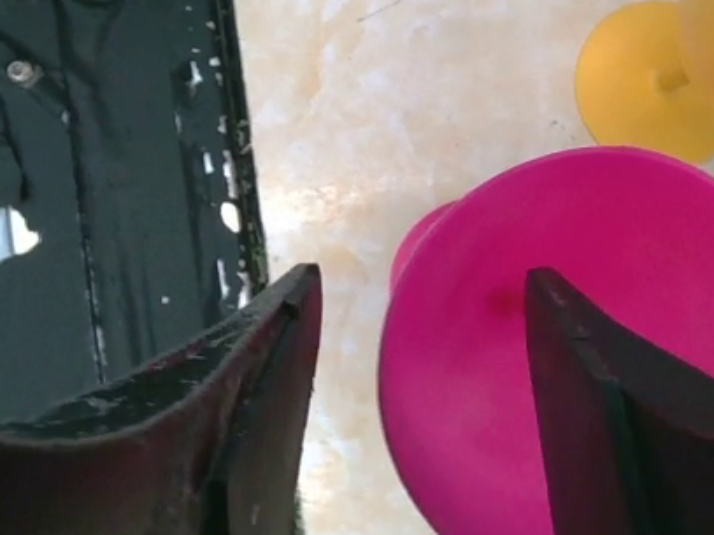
Prompt: In order to align with the pink bowl @ column 665, row 249, should the arm translate left or right? Tell me briefly.
Response: From what I can see, right.

Prompt: what is distance of the pink bowl @ column 665, row 249 to the camera
Tell me briefly.
Response: Estimated at 5.6 inches.

